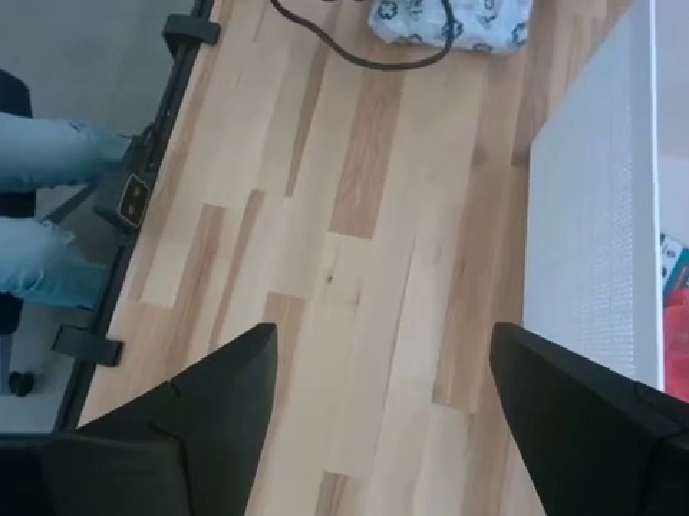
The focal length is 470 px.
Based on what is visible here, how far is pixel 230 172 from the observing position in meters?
0.49

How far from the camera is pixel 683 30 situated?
366 millimetres

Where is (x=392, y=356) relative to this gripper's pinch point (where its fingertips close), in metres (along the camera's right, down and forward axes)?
(0.037, 0.077, 0.346)

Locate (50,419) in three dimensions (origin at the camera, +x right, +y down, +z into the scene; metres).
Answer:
(-0.762, 0.420, 1.188)

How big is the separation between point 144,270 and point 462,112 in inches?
14.91

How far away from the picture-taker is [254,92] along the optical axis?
511mm

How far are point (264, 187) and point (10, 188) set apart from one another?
2.089 feet

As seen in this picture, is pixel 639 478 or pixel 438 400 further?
pixel 438 400

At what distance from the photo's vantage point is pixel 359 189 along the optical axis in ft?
1.61

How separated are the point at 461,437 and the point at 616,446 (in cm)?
41.0

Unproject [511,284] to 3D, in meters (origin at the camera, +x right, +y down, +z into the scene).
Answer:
(0.171, 0.027, 0.478)

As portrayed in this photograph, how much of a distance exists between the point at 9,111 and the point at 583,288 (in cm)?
101.1

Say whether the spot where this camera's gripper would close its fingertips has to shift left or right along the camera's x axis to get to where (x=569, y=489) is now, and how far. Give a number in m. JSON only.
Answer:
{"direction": "right", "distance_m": 0.028}

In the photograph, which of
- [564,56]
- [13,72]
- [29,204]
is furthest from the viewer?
[13,72]

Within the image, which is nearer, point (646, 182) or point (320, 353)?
point (646, 182)

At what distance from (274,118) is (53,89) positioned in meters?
1.26

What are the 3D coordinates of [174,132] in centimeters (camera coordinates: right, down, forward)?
(-18.2, -13.4, 49.5)

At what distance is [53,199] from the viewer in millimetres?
1203

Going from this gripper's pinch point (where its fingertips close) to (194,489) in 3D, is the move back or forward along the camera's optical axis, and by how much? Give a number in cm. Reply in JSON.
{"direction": "back", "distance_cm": 4.8}

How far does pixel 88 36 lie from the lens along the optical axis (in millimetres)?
1453

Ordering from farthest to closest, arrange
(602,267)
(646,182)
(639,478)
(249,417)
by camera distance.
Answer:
(602,267), (646,182), (249,417), (639,478)

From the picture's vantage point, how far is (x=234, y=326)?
0.45 m

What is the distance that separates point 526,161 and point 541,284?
15.4cm

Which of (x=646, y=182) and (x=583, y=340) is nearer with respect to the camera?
(x=646, y=182)

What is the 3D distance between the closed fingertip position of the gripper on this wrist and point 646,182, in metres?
0.25

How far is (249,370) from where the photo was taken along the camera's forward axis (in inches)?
3.19

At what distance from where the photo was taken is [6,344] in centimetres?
113.5
